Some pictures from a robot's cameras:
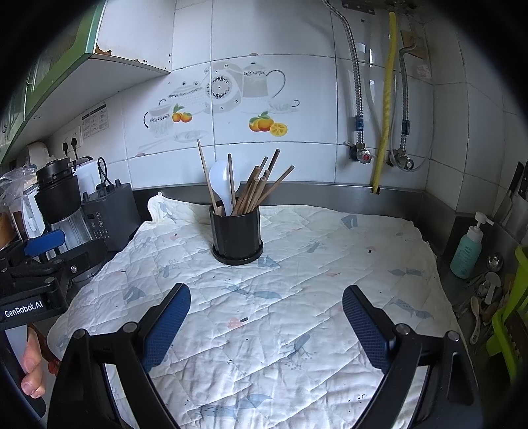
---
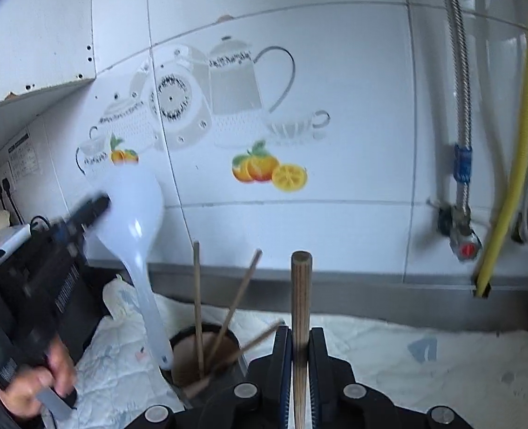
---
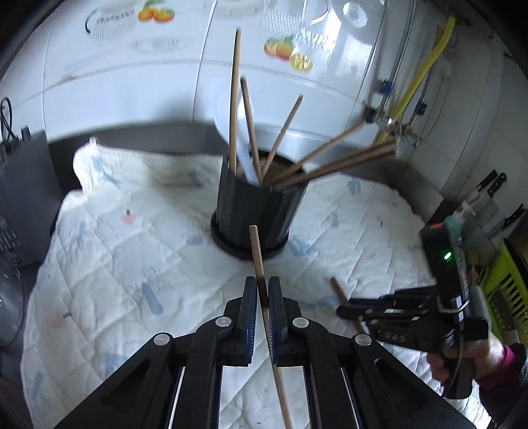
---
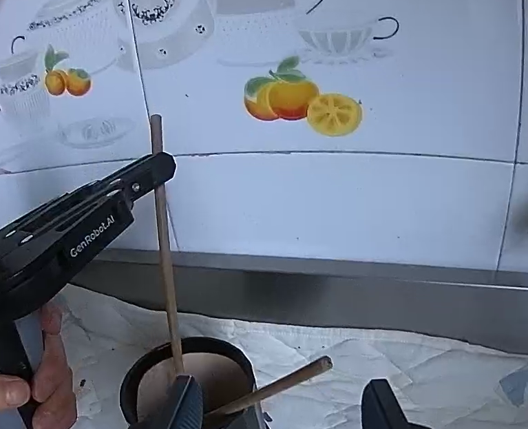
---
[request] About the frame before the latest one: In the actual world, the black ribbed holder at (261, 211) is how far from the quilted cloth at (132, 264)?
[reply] approx. 0.172 m
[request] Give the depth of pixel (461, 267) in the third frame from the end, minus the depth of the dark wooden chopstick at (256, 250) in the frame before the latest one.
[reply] 0.216 m
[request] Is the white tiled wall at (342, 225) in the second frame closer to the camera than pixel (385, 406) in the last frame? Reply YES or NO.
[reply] NO
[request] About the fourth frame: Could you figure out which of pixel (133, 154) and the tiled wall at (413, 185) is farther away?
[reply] pixel (133, 154)
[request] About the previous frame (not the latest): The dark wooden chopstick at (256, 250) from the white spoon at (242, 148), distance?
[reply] approx. 0.168 m
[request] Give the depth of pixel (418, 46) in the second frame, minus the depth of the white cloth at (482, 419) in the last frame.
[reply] -0.078 m
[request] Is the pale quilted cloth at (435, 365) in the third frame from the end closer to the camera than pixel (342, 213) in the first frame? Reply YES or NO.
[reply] YES
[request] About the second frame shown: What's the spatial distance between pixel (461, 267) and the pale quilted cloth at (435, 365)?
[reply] approx. 0.151 m
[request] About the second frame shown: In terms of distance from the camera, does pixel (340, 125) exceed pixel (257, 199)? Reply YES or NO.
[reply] NO
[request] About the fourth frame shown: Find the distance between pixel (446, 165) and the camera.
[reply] approx. 0.336 m
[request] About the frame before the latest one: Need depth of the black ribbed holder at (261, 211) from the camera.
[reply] approx. 0.215 m
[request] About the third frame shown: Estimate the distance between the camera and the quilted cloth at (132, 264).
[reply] approx. 0.211 m
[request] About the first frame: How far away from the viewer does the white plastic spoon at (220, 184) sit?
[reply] approx. 0.438 m
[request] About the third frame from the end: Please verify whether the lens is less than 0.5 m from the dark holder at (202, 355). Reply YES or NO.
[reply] YES
